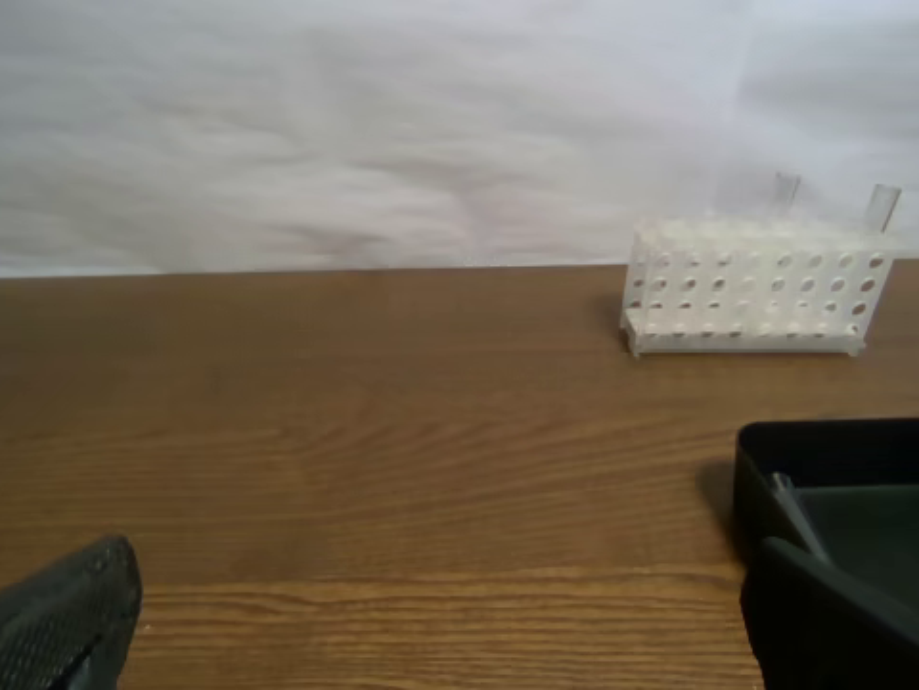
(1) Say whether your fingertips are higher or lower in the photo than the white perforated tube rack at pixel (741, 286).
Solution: lower
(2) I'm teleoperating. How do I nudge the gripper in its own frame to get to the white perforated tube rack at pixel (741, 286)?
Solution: 21.6 centimeters to the right, 8.9 centimeters down, 36.8 centimeters forward
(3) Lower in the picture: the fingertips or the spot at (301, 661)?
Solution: the spot at (301, 661)
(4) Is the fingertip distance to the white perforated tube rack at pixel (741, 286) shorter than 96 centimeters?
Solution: yes
